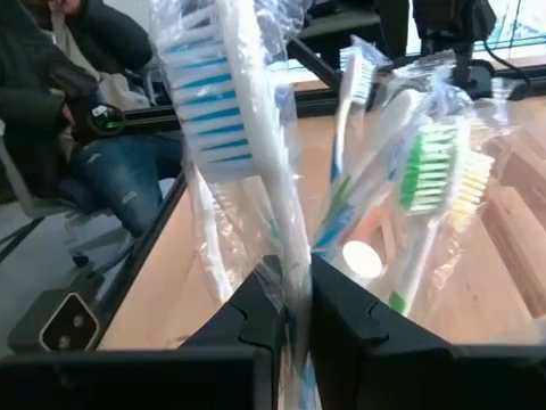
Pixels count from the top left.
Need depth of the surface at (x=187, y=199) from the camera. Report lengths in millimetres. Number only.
442
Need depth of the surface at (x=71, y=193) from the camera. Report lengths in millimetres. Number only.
1159
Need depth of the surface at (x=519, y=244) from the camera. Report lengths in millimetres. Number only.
308
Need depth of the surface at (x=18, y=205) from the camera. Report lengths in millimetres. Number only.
2209
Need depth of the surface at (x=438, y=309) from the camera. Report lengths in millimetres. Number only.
269
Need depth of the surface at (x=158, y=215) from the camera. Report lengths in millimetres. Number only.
421
